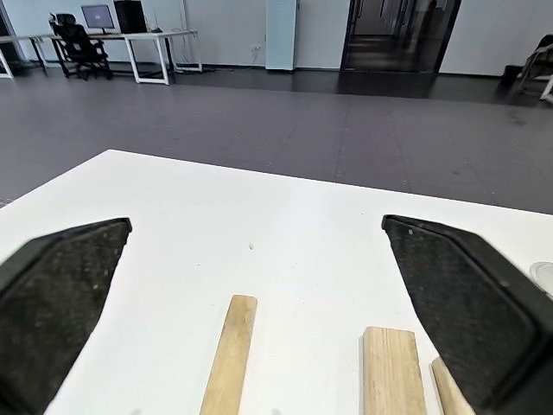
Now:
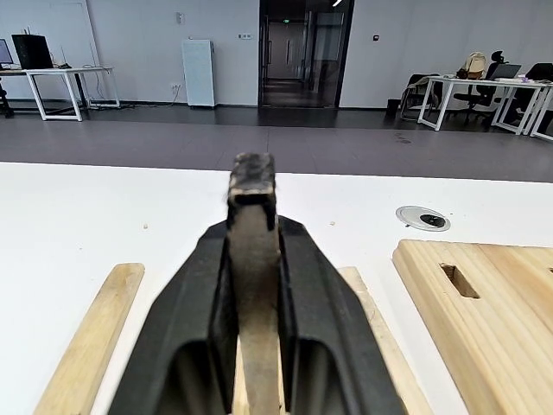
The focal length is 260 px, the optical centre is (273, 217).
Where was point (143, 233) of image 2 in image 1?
[249, 254]
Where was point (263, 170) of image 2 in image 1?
moved
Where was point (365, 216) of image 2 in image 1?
hidden
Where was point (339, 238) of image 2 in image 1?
hidden
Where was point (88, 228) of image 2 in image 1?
[202, 241]
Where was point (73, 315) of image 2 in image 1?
[202, 343]
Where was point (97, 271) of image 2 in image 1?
[216, 295]
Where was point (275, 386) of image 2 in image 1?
out of view
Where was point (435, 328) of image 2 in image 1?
out of view
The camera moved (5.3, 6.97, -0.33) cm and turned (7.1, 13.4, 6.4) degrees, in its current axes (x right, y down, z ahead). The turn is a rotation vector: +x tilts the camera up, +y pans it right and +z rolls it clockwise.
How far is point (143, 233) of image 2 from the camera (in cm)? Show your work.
Same point in image 1: (249, 254)
Lens distortion: small
Without the rotation = (249, 254) rotated by (-7.1, -13.4, -6.4) degrees = (190, 297)
Disparity in y = 297 - 233 = 64 px
Pixels from centre = 297 - 217 = 80 px
Depth = (focal length * move down - pixels from centre * move ahead) / disparity = (260 * 6.97 - 80 * (-0.33)) / 64 = (1812.2 - (-26.4)) / 64 = 1838.6 / 64 = 28.7 cm
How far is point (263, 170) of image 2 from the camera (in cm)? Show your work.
Same point in image 1: it moved, so can't triangulate
Depth by eye ≈ 6.9 cm
